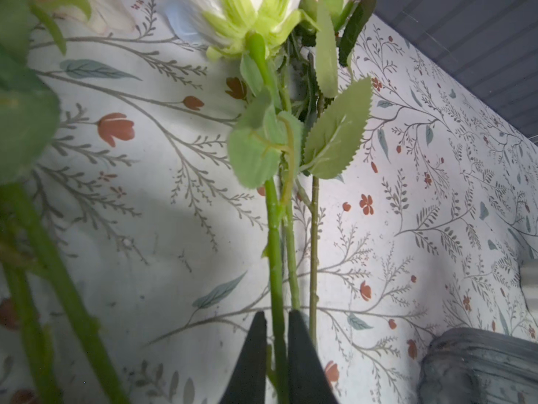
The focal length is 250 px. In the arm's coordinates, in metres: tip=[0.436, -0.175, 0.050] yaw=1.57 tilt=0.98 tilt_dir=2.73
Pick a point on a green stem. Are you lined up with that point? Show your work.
Green stem: pixel (275, 254)
Spot straight below the gripper: (239, 320)
Gap right in the picture ≈ 0.001 m
Gap up in the picture ≈ 0.026 m
Picture right, in the arm's axes = (cos(yaw), sin(yaw)) = (cos(1.57), sin(1.57)) = (0.001, 1.000)
Picture up, in the arm's axes = (-sin(yaw), cos(yaw)) = (-1.000, 0.001)
Move = gap right × picture right + gap up × picture up = 0.001 × (0.001, 1.000) + 0.026 × (-1.000, 0.001) = (-0.026, 0.001) m
Target = tip + move = (0.436, -0.175) + (-0.026, 0.001) = (0.410, -0.174) m
Length of the move = √((-0.026)² + 0.001²) = 0.026 m
Lined up (within 0.02 m)? 0.026 ≥ 0.02, so no
